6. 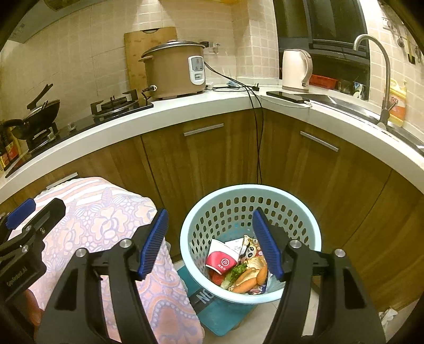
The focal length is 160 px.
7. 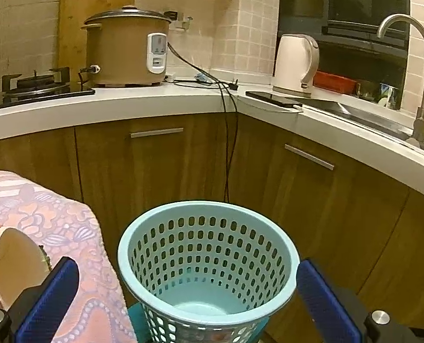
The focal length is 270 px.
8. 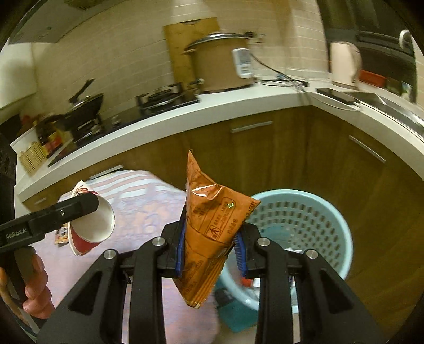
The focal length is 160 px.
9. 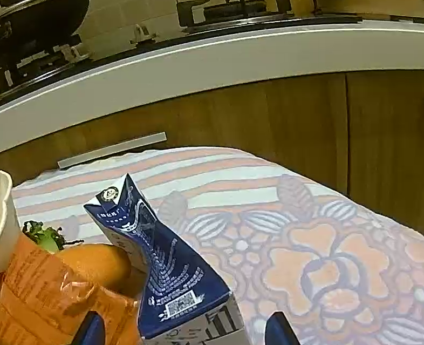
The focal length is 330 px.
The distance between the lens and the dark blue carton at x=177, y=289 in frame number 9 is 12.3 cm.
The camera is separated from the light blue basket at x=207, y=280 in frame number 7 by 54.0 cm.
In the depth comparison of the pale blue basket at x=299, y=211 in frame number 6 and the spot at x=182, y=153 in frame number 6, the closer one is the pale blue basket at x=299, y=211 in frame number 6.
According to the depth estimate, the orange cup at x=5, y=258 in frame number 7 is 15.0 cm from the camera.
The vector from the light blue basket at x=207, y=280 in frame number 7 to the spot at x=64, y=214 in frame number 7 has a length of 33.9 cm.
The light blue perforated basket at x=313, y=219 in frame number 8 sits 32.3 cm from the camera.
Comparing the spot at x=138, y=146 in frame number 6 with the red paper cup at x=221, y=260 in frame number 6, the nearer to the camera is the red paper cup at x=221, y=260 in frame number 6.
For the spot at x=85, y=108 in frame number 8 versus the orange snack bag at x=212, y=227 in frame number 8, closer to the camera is the orange snack bag at x=212, y=227 in frame number 8.
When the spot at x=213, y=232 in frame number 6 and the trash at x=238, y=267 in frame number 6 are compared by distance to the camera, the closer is the trash at x=238, y=267 in frame number 6.
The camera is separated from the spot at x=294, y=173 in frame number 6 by 54.3 cm.
